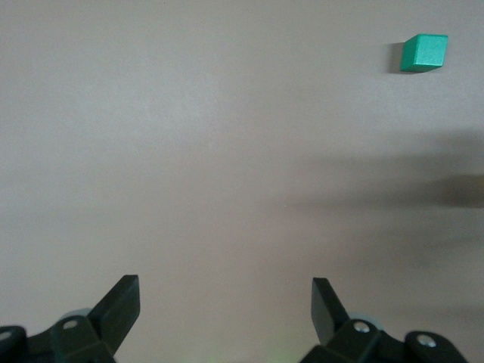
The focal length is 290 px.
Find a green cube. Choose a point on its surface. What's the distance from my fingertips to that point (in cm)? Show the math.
Where the fingertips would meet: pixel (225, 295), depth ≈ 16.4 cm
Green cube: pixel (424, 51), depth ≈ 48.4 cm
Forward = object depth − fingertip depth = 48.4 − 16.4 = 32.0 cm
Right of the fingertips ≈ 31.1 cm
Down from the fingertips ≈ -28.5 cm
Distance = √(forward² + right² + down²) = √(32.0² + 31.1² + (-28.5)²) = 52.9 cm
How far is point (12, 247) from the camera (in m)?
0.63
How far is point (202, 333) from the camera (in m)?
0.65
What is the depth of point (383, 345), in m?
0.10
